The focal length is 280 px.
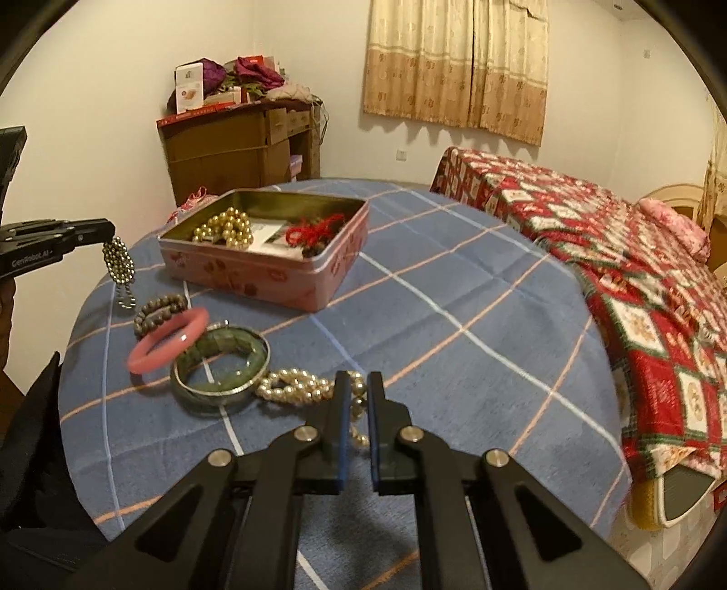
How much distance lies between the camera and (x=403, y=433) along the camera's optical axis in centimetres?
7.3

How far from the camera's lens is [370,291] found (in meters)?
0.251

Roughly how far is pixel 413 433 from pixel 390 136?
7.824ft

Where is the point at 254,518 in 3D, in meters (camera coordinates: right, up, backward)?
(-0.020, -0.042, -0.042)

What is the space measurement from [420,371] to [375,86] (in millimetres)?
2254

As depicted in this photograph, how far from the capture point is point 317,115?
174.9cm

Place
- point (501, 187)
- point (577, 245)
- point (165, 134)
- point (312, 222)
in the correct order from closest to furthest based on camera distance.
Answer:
point (312, 222) < point (577, 245) < point (501, 187) < point (165, 134)

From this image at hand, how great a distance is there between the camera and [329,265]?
0.717 ft

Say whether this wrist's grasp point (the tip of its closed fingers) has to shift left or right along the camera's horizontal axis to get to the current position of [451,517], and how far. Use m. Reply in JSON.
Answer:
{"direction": "right", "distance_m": 0.018}

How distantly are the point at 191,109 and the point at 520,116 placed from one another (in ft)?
7.531

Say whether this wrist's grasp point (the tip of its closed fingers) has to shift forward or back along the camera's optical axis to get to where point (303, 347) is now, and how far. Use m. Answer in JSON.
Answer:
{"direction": "forward", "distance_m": 0.070}

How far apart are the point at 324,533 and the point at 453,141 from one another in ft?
8.138

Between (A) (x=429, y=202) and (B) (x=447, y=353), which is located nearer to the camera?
(B) (x=447, y=353)

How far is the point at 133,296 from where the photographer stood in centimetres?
22.7

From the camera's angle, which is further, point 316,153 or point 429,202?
point 316,153

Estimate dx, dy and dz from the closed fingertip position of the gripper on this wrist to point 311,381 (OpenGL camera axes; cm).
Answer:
(-2.7, -0.5, -2.7)

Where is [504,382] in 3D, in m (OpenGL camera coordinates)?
(0.105, -0.052, -0.172)

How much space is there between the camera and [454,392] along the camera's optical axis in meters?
0.170

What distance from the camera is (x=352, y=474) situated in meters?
0.129

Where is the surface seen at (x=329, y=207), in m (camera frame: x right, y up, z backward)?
(-0.032, 0.126, -0.326)

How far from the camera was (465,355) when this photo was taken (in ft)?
0.634

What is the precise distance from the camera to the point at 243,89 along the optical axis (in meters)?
1.034

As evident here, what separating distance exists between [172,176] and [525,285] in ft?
5.225

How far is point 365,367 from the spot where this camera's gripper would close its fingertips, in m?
0.058

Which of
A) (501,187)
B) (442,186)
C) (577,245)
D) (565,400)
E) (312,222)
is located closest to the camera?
(565,400)

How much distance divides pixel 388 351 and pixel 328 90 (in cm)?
233.9

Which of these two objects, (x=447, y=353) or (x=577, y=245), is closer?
(x=447, y=353)
